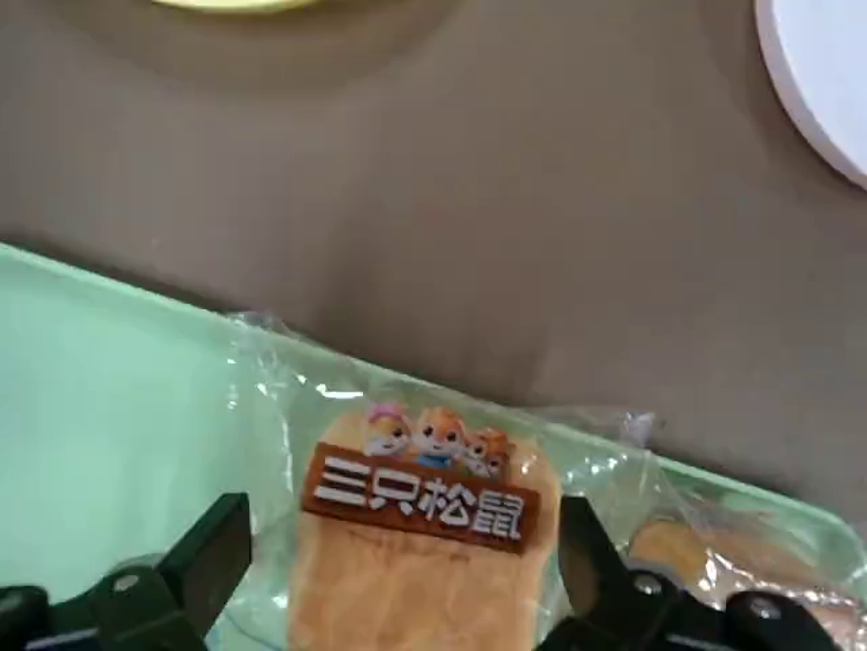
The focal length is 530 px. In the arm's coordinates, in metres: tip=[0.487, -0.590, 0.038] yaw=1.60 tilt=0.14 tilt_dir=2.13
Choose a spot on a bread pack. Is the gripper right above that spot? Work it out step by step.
Bread pack: pixel (421, 571)
Where the gripper would land: (408, 503)
Gap right in the image ≈ 0.004 m
Gap up in the image ≈ -0.017 m
Image right, in the arm's axes = (cos(yaw), sin(yaw)) = (cos(1.60), sin(1.60)) = (-0.029, 1.000)
Image up, in the arm's axes = (-sin(yaw), cos(yaw)) = (-1.000, -0.029)
Move = gap right * image right + gap up * image up = 0.004 * (-0.029, 1.000) + (-0.017) * (-1.000, -0.029) = (0.017, 0.004) m
New position = tip + move = (0.487, -0.590) + (0.017, 0.004) = (0.504, -0.586) m
Distance to move = sqrt(0.017^2 + 0.004^2) = 0.017 m
Lined up (within 0.02 m)? 0.017 < 0.02, so yes
